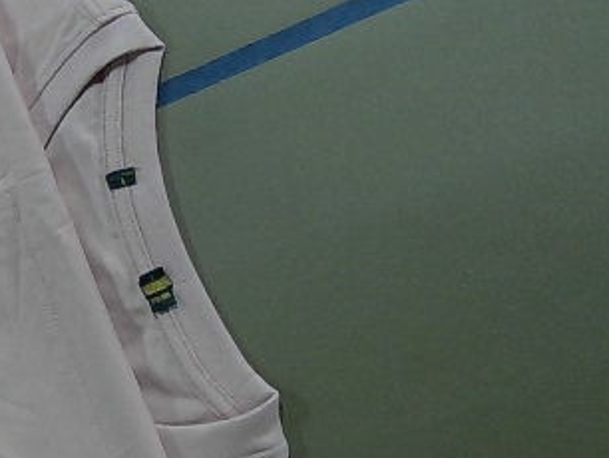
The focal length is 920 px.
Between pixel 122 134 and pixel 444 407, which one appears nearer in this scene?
pixel 444 407

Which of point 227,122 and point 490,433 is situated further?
point 227,122

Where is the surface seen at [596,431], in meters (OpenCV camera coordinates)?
(0.101, 0.071, 0.336)

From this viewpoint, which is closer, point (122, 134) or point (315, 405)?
point (315, 405)

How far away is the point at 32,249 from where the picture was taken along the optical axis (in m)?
0.383

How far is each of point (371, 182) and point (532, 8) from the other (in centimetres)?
8.9

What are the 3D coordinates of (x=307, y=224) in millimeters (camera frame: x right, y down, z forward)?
(1, -2, 366)

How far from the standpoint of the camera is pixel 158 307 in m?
0.371

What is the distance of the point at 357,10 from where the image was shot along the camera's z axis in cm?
37.4

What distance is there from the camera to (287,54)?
1.238 feet

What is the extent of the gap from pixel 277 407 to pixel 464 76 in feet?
0.479

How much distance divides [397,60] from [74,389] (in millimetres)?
186

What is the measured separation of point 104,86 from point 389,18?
0.123 meters

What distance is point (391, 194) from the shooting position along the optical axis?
362mm

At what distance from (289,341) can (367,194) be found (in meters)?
0.065

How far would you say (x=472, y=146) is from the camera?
358 mm

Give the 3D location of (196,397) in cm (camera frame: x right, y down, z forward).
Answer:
(-4.3, 6.7, 36.4)

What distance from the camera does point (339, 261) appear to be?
0.362 m

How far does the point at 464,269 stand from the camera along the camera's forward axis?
352 mm

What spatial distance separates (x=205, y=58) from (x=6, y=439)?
180 millimetres

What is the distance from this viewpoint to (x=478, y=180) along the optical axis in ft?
1.167
